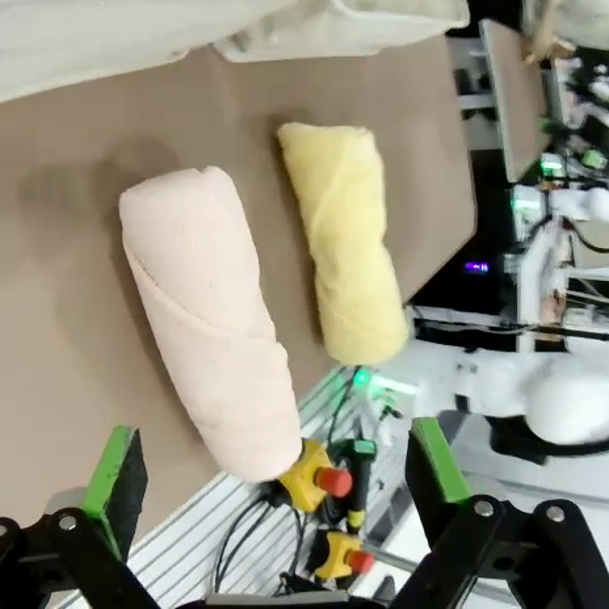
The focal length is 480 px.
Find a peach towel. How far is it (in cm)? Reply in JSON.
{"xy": [211, 320], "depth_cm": 27.1}
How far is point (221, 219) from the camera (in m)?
0.269
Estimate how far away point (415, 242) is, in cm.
62.2
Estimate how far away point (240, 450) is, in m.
0.315
